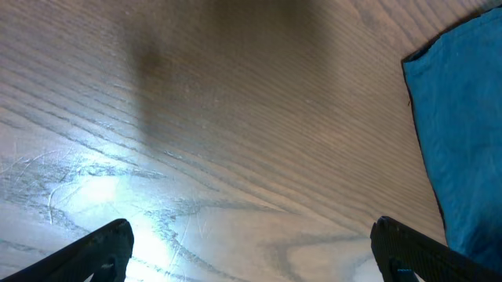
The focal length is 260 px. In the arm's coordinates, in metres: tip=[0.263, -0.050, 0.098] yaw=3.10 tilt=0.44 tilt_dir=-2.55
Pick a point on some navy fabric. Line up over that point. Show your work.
Navy fabric: at (453, 70)
Where the gripper would land: (201, 157)
Error right in the image ~ 0.264 m
Error up in the image ~ 0.073 m
Image right, in the arm's axes = (cos(yaw), sin(yaw)) = (cos(3.10), sin(3.10)) = (-0.999, 0.042)
Image up, in the arm's axes = (-sin(yaw), cos(yaw)) = (-0.042, -0.999)
Move = error right * image right + error up * image up = 0.264 * (-0.999, 0.042) + 0.073 * (-0.042, -0.999) = (-0.267, -0.062) m
Goal = tip + move = (0.263, -0.050) + (-0.267, -0.062) = (-0.004, -0.112) m
Length of the move = sqrt((-0.267)**2 + (-0.062)**2) = 0.274 m
Already lined up (within 0.02 m)? 0.274 >= 0.02, so no
